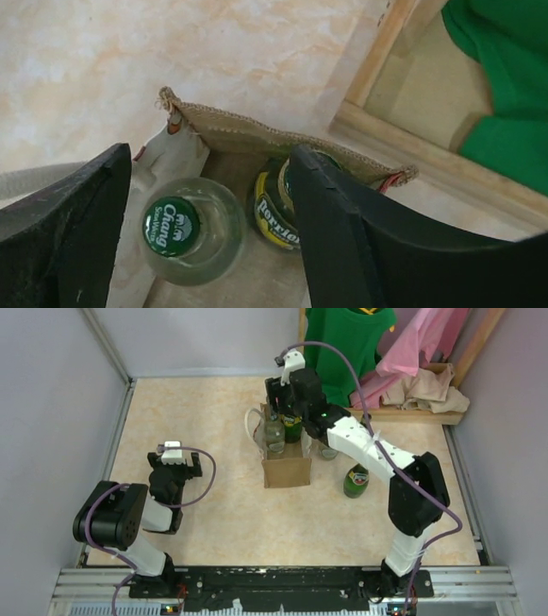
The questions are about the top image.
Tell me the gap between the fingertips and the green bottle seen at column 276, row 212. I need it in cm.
8.8 cm
